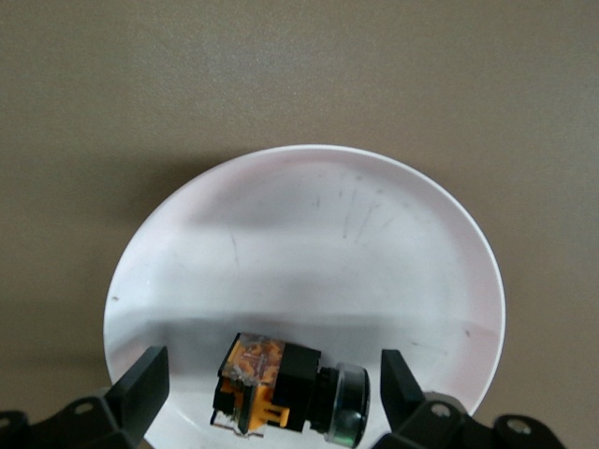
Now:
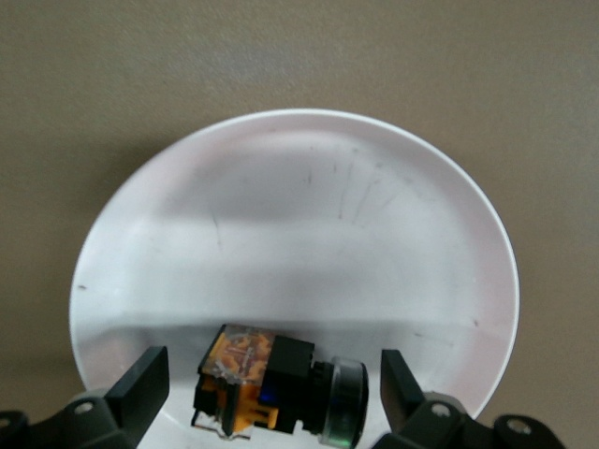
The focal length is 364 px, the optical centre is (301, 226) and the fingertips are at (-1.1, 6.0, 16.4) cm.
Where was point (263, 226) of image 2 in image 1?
[275, 244]
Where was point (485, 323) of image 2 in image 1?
[475, 333]
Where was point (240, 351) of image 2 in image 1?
[254, 357]
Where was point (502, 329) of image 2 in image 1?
[491, 340]
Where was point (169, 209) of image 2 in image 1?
[193, 228]
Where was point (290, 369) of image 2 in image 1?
[299, 373]
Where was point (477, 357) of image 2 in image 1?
[469, 365]
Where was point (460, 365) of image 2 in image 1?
[453, 371]
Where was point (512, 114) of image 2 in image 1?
[498, 146]
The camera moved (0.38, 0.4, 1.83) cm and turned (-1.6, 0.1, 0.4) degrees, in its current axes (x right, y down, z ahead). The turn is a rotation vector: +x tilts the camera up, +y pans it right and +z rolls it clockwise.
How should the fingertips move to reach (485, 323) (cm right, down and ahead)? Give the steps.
In image 1: (475, 333)
Lens distortion: small
Corrected for the turn = (475, 333) rotated by (1.6, -0.1, -0.4) degrees = (474, 321)
Shift in x = 474 - 485 = -11 px
Pixels from centre = 474 - 301 = 173 px
Depth = (focal length × move right - pixels from centre × move ahead) / shift = (364 × 0.38 - 173 × 1.83) / (-11) = (138.32 - 316.59) / (-11) = -178.27 / (-11) = 16.2 cm
Right of the camera = (x - centre x) × depth / focal length = (485 - 301) × 16.2 / 364 = 8.2 cm
Down from the camera = (y - centre y) × depth / focal length = (323 - 226) × 16.2 / 364 = 4.3 cm
From the fingertips = (right, down, depth) - fingertips = (8.2, 4.3, 16.2) - (-1.1, 6.0, 16.4) = (9.3, -1.7, -0.2) cm
If I closed now, would that point be between the fingertips? no
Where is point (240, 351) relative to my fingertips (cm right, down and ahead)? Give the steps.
In image 1: (254, 357)
Lens distortion: small
Corrected for the turn = (254, 357) rotated by (1.6, -0.1, -0.4) degrees = (255, 346)
Shift in x = 255 - 240 = 15 px
Pixels from centre = 255 - 301 = -46 px
Depth = (focal length × move right - pixels from centre × move ahead) / shift = (364 × 0.38 - (-46) × 1.83) / 15 = (138.32 - (-84.18)) / 15 = 222.5 / 15 = 14.8 cm
Right of the camera = (x - centre x) × depth / focal length = (240 - 301) × 14.8 / 364 = -2.5 cm
Down from the camera = (y - centre y) × depth / focal length = (351 - 226) × 14.8 / 364 = 5.1 cm
From the fingertips = (right, down, depth) - fingertips = (-2.5, 5.1, 14.8) - (-1.1, 6.0, 16.4) = (-1.4, -0.9, -1.6) cm
If I closed now, would that point be between the fingertips? maybe
